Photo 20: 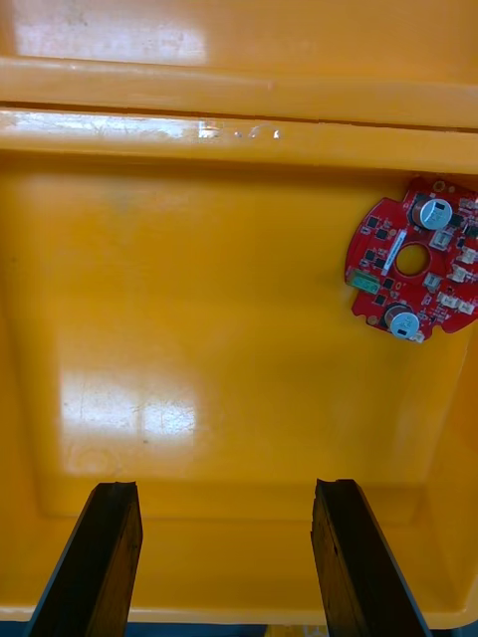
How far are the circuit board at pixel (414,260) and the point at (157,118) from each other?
165 millimeters.

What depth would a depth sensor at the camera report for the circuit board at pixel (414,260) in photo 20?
230 millimeters.

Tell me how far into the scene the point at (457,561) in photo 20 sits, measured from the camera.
269 millimeters.

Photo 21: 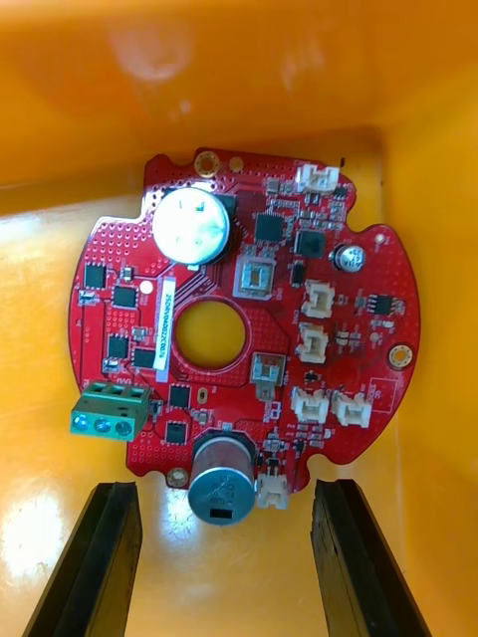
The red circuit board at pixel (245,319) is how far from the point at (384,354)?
38 millimeters.

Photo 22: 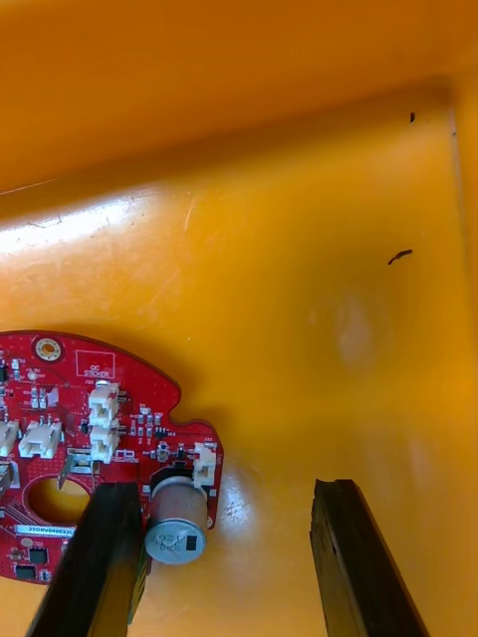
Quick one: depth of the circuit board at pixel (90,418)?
104 millimeters.

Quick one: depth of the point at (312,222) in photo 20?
226 millimeters.

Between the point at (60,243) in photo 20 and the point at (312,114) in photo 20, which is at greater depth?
The point at (60,243) in photo 20.

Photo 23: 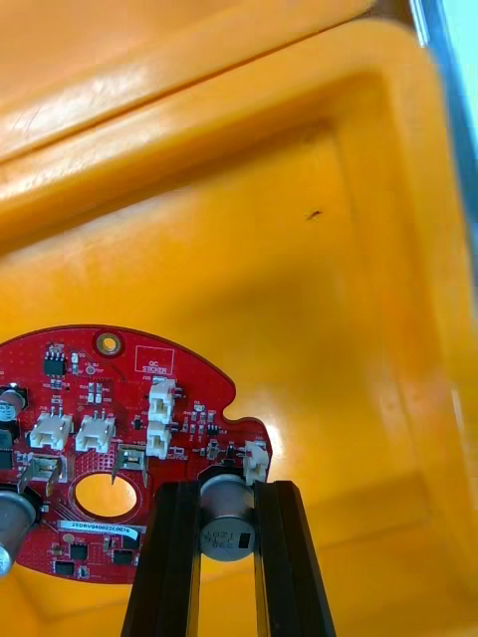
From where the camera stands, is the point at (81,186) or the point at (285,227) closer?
The point at (81,186).

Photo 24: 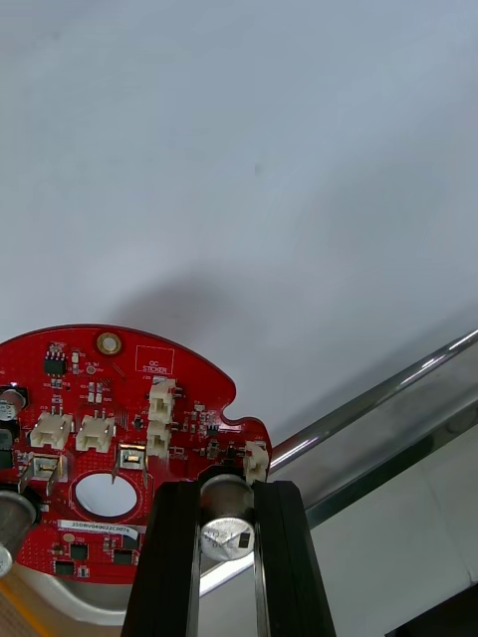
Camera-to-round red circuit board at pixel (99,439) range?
107 millimeters.

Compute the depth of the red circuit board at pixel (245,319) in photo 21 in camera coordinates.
101 millimeters.

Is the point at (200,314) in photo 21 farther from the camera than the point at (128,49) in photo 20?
No.

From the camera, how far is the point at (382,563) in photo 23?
258 millimeters.

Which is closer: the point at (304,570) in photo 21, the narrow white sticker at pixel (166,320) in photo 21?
The narrow white sticker at pixel (166,320) in photo 21.

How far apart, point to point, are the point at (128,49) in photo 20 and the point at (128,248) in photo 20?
101 millimeters.

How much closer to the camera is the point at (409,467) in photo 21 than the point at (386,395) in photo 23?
116 millimeters.

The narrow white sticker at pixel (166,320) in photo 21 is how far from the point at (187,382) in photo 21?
18 millimeters.

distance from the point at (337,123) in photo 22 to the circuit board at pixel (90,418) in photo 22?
102 millimeters.

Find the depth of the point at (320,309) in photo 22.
114 millimeters.

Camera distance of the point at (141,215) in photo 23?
203 millimeters.

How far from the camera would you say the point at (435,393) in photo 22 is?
123 millimeters.

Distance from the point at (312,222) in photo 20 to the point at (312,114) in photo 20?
83 millimeters.

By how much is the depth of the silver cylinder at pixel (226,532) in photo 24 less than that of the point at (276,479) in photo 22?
33 millimeters.

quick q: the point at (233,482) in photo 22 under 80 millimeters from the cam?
No.

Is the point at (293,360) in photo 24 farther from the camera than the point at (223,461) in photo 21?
Yes.

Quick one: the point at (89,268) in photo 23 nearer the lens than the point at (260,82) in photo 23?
No.

